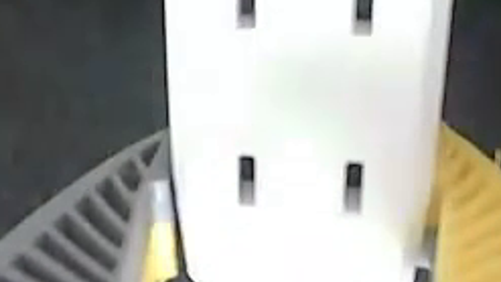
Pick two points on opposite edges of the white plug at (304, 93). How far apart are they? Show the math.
Real size ≈ 3.2 cm
Edge pixels: (169, 90), (441, 98)
Apparent size = √((441 − 169)² + (98 − 90)²) = 272 px
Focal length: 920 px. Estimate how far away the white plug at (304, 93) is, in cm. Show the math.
Distance from the camera = focal length × real size ÷ apparent size = 920 × 3.2 ÷ 272 = 10.8 cm
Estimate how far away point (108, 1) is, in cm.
13.9
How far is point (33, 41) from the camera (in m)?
0.142
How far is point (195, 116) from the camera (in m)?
0.111
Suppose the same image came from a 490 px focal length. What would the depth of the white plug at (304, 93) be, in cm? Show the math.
Distance from the camera = focal length × real size ÷ apparent size = 490 × 3.2 ÷ 272 = 5.8 cm
